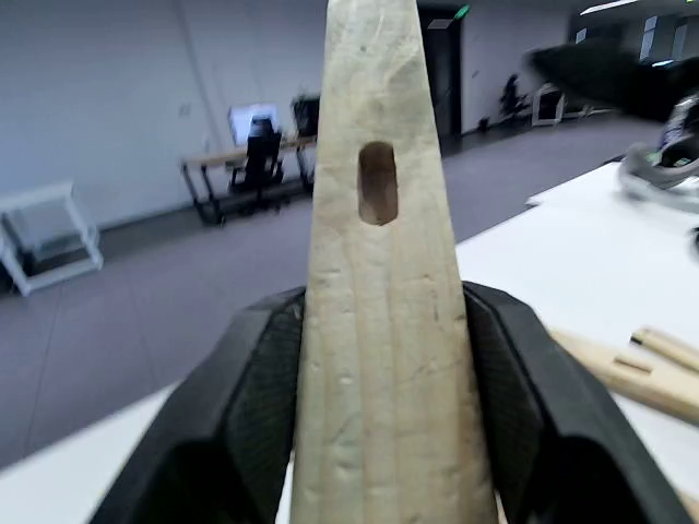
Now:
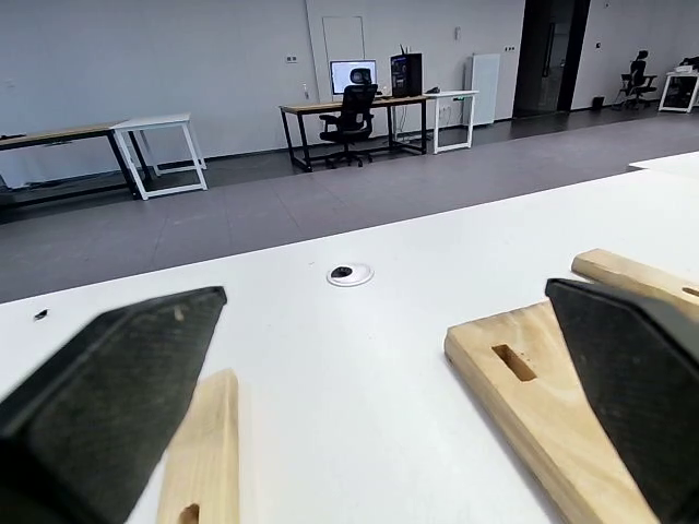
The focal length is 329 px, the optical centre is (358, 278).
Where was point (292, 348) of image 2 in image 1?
hidden
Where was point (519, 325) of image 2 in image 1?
hidden
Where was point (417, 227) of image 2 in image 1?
hidden
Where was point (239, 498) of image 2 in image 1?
out of view
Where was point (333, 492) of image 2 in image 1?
out of view
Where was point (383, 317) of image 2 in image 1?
hidden
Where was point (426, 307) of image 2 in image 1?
hidden
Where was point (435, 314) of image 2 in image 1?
hidden
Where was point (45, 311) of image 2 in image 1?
out of view
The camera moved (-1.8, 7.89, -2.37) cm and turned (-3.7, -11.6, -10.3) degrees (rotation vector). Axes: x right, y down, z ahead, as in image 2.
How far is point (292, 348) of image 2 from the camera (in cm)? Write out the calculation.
Same point in image 1: hidden, so can't triangulate
Estimated depth ≈ 32.5 cm
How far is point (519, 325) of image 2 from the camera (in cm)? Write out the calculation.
Same point in image 1: hidden, so can't triangulate
Estimated depth ≈ 28.0 cm
